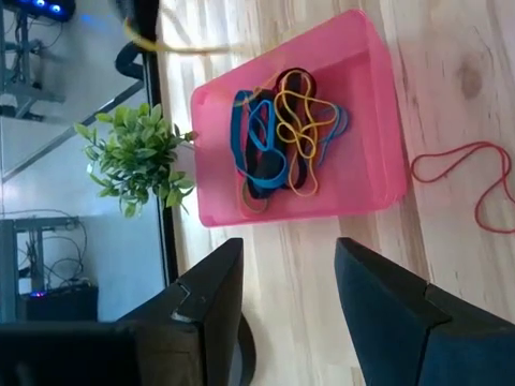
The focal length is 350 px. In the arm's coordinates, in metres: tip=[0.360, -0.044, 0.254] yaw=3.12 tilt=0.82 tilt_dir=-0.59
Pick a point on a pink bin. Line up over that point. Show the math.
Pink bin: pixel (339, 52)
Where the gripper would land: (478, 229)
Gap right in the picture ≈ -0.122 m
Gap up in the picture ≈ 0.192 m
Picture right, in the arm's axes = (cos(yaw), sin(yaw)) = (cos(3.12), sin(3.12)) = (-1.000, 0.022)
Picture up, in the arm's axes = (-sin(yaw), cos(yaw)) = (-0.022, -1.000)
Move = gap right × picture right + gap up × picture up = -0.122 × (-1.000, 0.022) + 0.192 × (-0.022, -1.000) = (0.118, -0.195) m
New position = tip + move = (0.360, -0.044) + (0.118, -0.195) = (0.478, -0.239) m
Length of the move = √(0.118² + (-0.195)²) = 0.228 m
Lined up to begin with (within 0.02 m)? 0.228 ≥ 0.02, so no
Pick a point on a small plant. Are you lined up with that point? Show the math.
Small plant: pixel (134, 156)
Where the gripper would land: (478, 229)
Gap right in the picture ≈ -0.347 m
Gap up in the picture ≈ 0.089 m
Picture right, in the arm's axes = (cos(yaw), sin(yaw)) = (cos(3.12), sin(3.12)) = (-1.000, 0.022)
Picture up, in the arm's axes = (-sin(yaw), cos(yaw)) = (-0.022, -1.000)
Move = gap right × picture right + gap up × picture up = -0.347 × (-1.000, 0.022) + 0.089 × (-0.022, -1.000) = (0.345, -0.097) m
New position = tip + move = (0.360, -0.044) + (0.345, -0.097) = (0.705, -0.141) m
Length of the move = √(0.345² + (-0.097)²) = 0.358 m
Lined up (within 0.02 m)? 0.358 ≥ 0.02, so no
